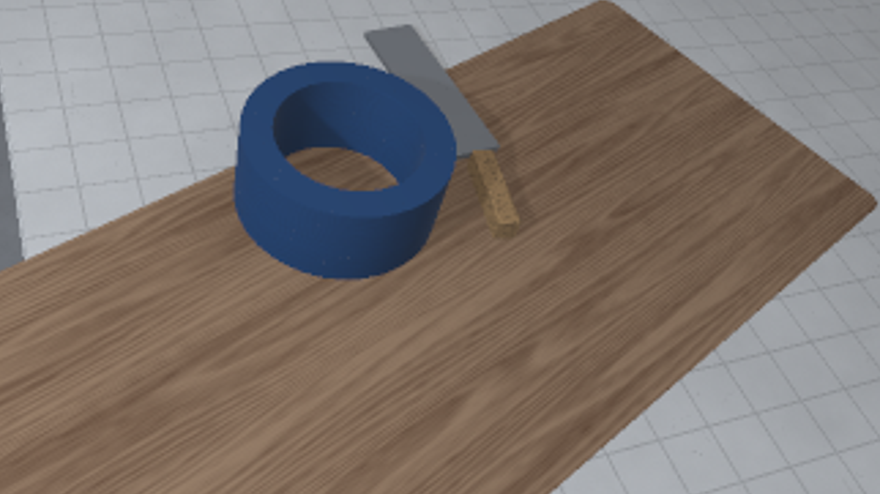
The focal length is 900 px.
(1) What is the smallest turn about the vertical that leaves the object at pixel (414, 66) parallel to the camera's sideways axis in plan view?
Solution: ~61 deg
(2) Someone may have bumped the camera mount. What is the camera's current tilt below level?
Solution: ~49 deg
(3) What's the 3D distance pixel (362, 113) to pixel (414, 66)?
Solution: ~9 cm
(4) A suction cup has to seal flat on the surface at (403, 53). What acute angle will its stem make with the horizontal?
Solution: ~89 deg
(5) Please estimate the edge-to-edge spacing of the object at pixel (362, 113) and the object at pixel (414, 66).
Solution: ~2 cm
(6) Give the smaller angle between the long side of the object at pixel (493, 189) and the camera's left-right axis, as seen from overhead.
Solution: ~75 deg
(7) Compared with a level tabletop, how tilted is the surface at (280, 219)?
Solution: ~90 deg
